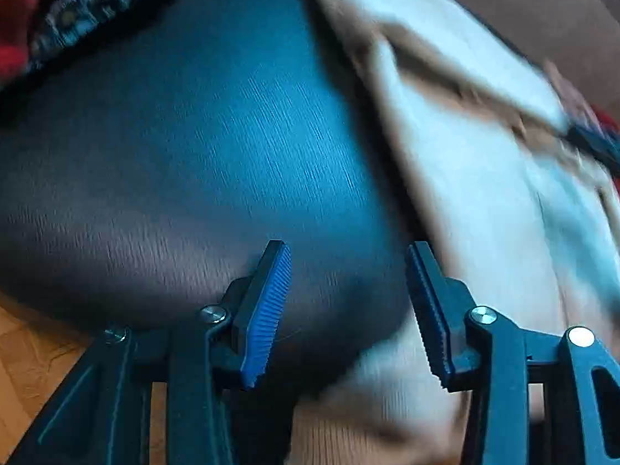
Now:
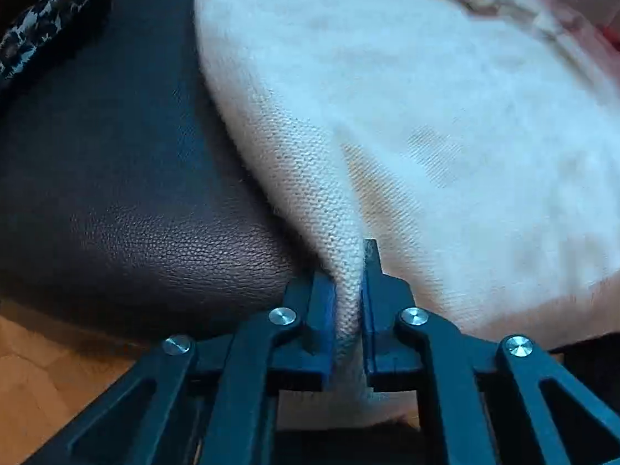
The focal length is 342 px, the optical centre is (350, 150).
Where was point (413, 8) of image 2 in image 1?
hidden
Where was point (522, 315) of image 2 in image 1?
hidden
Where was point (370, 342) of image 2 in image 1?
on the gripper
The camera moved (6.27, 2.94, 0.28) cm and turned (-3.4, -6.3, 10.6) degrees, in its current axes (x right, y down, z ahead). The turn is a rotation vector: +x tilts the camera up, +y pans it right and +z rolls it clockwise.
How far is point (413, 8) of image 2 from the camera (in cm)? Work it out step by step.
In image 1: hidden, so can't triangulate
Estimated depth: about 28.2 cm
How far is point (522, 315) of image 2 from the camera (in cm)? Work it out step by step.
In image 1: hidden, so can't triangulate
Estimated depth: about 13.7 cm
